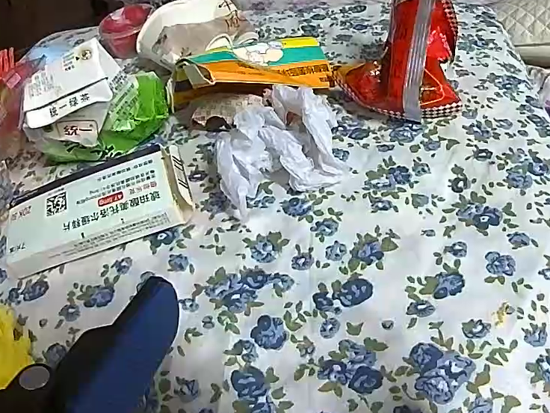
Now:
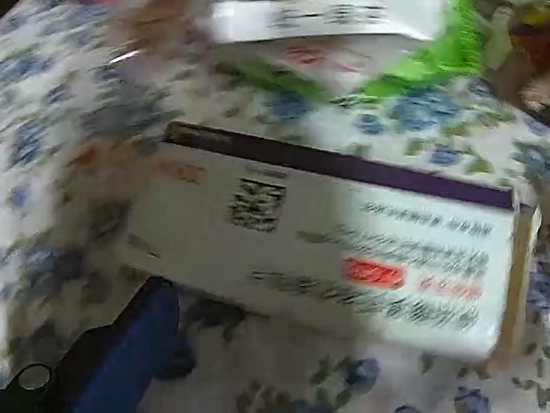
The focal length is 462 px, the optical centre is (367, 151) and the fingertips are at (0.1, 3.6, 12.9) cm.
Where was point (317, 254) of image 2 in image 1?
[86, 205]
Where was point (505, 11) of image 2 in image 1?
[170, 79]
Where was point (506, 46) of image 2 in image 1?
[173, 96]
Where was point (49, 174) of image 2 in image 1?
out of view
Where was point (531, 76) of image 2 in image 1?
[195, 107]
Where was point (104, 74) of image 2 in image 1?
out of view
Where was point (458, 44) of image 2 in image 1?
[155, 107]
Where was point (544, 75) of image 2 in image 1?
[200, 103]
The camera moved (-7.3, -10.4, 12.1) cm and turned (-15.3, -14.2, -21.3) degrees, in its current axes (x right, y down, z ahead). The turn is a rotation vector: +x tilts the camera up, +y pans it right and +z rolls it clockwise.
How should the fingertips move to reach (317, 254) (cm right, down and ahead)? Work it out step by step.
Match in image 1: (86, 205)
Lens distortion: noticeable, but triangulation still works here
Without the rotation = (86, 205) rotated by (15.3, 14.2, 21.3) degrees = (239, 6)
Shift in y = 6 − 254 = -248 px
Pixels from centre = 6 − 151 = -145 px
Depth = (focal length × move down − pixels from centre × move ahead) ÷ shift = (462 × (-10.4) − (-145) × 12.1) ÷ (-248) = (-4804.8 − (-1754.5)) ÷ (-248) = -3050.3 ÷ (-248) = 12.3 cm
Right of the camera = (x − centre x) × depth ÷ focal length = (317 − 367) × 12.3 ÷ 462 = -1.3 cm
Down from the camera = (y − centre y) × depth ÷ focal length = (254 − 151) × 12.3 ÷ 462 = 2.7 cm
Offset = (right, down, depth) − fingertips = (-1.3, 2.7, 12.3) − (0.1, 3.6, 12.9) = (-1.4, -0.9, -0.6) cm
Would the fingertips close on that exact spot? yes
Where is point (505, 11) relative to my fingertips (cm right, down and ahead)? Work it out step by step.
Match in image 1: (170, 79)
Lens distortion: too large to triangulate
Estimated depth ≈ 16.2 cm
Right of the camera ≈ 5.2 cm
Down from the camera ≈ -5.2 cm
Offset = (right, down, depth) − fingertips = (5.2, -5.2, 16.2) − (0.1, 3.6, 12.9) = (5.1, -8.8, 3.3) cm
Would the fingertips close on that exact spot? no
